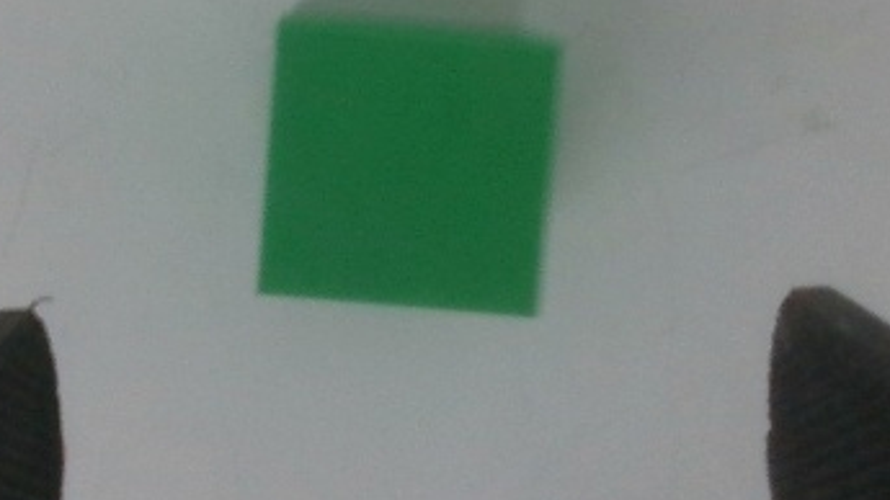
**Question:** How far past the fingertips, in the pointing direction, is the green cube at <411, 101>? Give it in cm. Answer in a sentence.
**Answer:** Measured along the approach axis, the fingertips are short of the green cube at <411, 101> by 8.4 centimeters.

